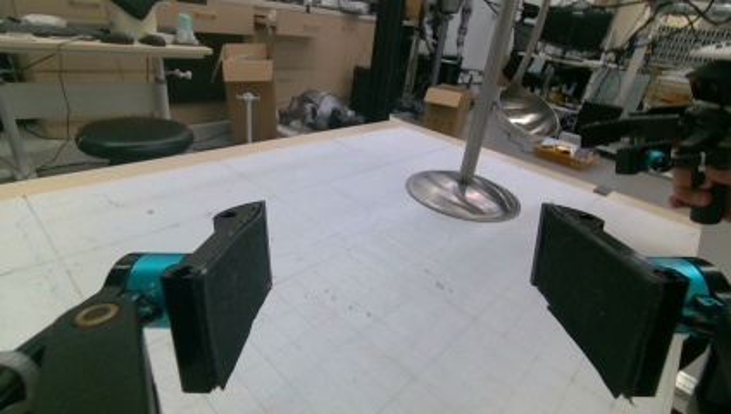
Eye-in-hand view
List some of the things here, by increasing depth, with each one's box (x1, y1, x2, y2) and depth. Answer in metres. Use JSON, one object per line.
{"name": "white desk", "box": [0, 121, 700, 414], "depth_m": 0.289}
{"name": "metal stand", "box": [407, 0, 519, 223], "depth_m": 0.474}
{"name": "black round stool", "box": [76, 117, 195, 164], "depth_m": 1.056}
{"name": "black computer mouse", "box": [98, 33, 134, 45], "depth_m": 1.373}
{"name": "black computer mouse", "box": [138, 34, 167, 47], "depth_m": 1.428}
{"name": "white desk", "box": [0, 36, 212, 179], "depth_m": 1.506}
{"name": "metal stand", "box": [236, 91, 260, 143], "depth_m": 1.819}
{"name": "cardboard box", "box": [214, 43, 278, 143], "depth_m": 2.072}
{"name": "cardboard box", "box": [422, 85, 472, 138], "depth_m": 2.943}
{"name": "wooden cabinet", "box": [269, 10, 374, 107], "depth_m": 3.072}
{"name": "computer monitor", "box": [540, 5, 614, 52], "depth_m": 3.330}
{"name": "metal stand", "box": [429, 12, 452, 86], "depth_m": 3.363}

